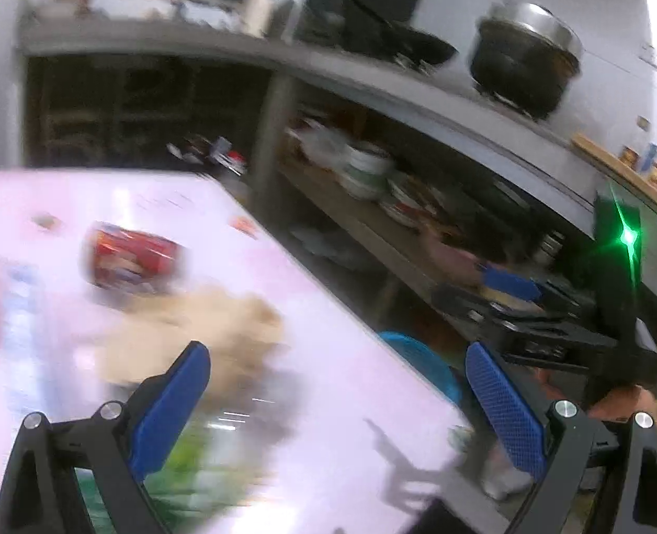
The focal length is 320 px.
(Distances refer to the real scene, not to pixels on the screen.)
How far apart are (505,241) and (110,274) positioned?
0.943 m

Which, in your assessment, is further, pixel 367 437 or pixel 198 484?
pixel 367 437

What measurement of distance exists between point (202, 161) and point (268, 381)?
3.647 feet

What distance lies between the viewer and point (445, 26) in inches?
38.83

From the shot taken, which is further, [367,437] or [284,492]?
[367,437]

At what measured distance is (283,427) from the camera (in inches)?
9.30

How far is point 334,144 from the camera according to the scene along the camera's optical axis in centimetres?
104.8

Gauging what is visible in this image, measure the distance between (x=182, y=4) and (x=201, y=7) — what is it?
11.6 centimetres

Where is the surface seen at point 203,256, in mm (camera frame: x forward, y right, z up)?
(378, -156, 12)

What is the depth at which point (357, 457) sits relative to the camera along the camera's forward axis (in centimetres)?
22.8

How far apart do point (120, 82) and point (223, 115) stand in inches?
22.04

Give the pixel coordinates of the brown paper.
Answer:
[212,331]

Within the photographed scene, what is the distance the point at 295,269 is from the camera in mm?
419

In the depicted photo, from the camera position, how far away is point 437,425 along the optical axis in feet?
0.893

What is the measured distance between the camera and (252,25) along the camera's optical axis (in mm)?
1255

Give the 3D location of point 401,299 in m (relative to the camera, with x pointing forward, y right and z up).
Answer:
(0.886, 0.207, -0.093)

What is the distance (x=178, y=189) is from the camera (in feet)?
1.615

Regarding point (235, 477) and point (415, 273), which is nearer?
point (235, 477)
